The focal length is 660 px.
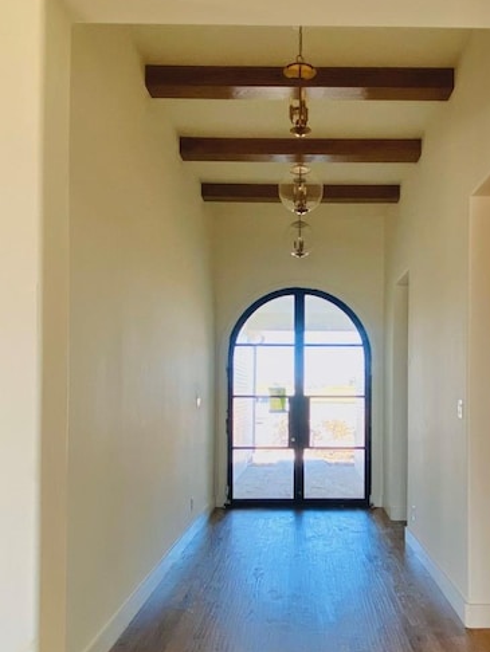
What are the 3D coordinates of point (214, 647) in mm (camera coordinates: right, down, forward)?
(-158, 1618, 3197)

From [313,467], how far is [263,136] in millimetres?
3679

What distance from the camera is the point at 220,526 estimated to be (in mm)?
6225

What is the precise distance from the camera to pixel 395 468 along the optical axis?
6615 millimetres

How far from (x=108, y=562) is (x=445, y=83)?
3.40m

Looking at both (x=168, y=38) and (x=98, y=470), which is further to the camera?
(x=168, y=38)

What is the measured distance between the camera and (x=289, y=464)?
7.35m

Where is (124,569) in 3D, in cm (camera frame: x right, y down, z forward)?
(-66, 134, 356)

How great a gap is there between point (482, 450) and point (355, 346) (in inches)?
155

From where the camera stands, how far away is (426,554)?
453cm

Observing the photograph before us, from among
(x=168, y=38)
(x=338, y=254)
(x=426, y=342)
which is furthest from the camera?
(x=338, y=254)

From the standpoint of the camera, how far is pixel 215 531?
236 inches

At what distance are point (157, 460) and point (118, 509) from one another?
98cm

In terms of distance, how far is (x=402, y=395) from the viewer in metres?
6.48

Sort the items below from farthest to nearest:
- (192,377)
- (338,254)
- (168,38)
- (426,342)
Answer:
1. (338,254)
2. (192,377)
3. (426,342)
4. (168,38)

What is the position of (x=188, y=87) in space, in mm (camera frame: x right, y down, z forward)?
(-331, -1446, 4261)

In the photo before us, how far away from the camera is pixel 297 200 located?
13.9ft

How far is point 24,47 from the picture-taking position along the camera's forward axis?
189cm

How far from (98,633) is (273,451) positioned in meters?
4.40

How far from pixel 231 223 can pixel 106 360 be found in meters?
4.34

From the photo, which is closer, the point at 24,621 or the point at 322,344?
the point at 24,621

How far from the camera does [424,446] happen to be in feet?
15.4

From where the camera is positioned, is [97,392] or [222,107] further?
[222,107]
